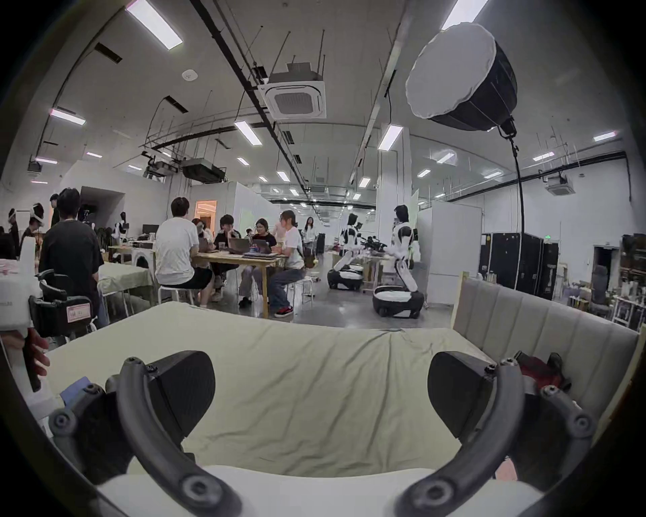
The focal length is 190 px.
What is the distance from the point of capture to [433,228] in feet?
8.968

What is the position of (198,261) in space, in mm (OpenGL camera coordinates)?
(-1366, -26, -1820)

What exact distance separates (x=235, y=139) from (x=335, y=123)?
148.59 inches

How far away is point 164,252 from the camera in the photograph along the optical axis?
1431mm

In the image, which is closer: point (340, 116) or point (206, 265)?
point (206, 265)

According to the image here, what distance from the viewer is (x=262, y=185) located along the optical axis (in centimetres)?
802.9

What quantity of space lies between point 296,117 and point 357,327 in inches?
141.82

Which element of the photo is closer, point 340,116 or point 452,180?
point 340,116

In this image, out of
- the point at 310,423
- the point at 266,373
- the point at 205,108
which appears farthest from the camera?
the point at 205,108

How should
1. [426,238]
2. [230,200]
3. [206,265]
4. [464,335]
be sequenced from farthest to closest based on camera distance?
1. [230,200]
2. [426,238]
3. [206,265]
4. [464,335]

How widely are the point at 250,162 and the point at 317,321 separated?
7737 millimetres

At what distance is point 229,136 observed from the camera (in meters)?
5.667

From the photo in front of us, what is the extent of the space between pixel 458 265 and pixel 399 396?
2972 mm

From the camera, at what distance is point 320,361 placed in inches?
28.35

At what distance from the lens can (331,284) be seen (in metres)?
3.814

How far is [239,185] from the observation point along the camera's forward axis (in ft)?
21.614

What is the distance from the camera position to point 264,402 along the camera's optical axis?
0.459 m

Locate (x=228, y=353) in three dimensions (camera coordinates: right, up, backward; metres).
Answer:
(-0.400, -0.403, -0.683)

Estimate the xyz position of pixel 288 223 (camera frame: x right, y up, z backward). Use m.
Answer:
(-0.433, 0.446, -2.366)

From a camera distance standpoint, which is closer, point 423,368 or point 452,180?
point 423,368

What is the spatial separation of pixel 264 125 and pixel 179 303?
4.275 metres

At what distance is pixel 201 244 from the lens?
73.96 inches

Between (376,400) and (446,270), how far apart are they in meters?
2.915
